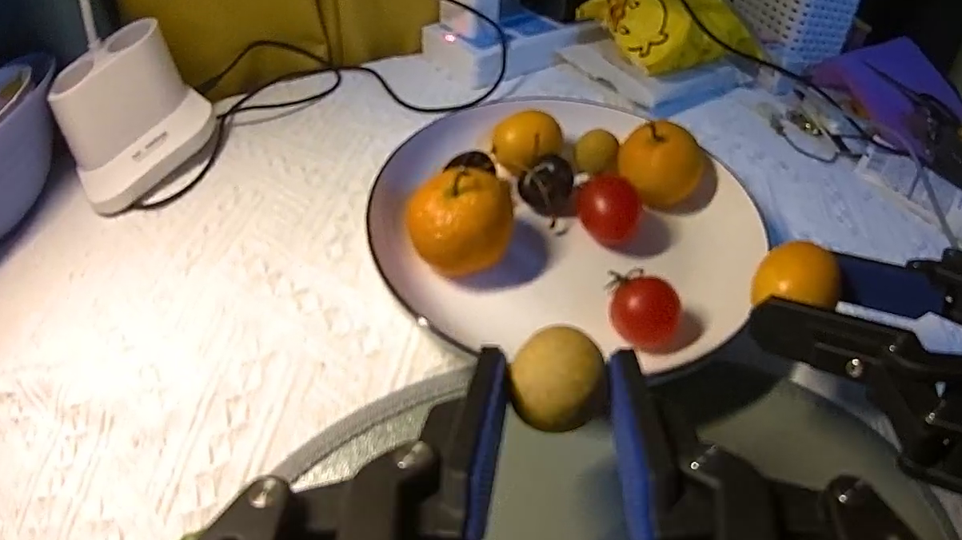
Operator: In a re-render with exponential distance fog, which would show weaker contrast, the tomato near (608, 204) or the yellowish fruit near (559, 370)?
Robot: The tomato
Operator: Sweeping upward from the bottom border of the picture, would the tomato near (608, 204) be reached before the yellowish fruit near (559, 370)?
Robot: No
Operator: Suppose both were swapped for identical balls at the same spots. Which ball would appear larger, the yellowish fruit near (559, 370) or the tomato near (608, 204)?
Robot: The yellowish fruit
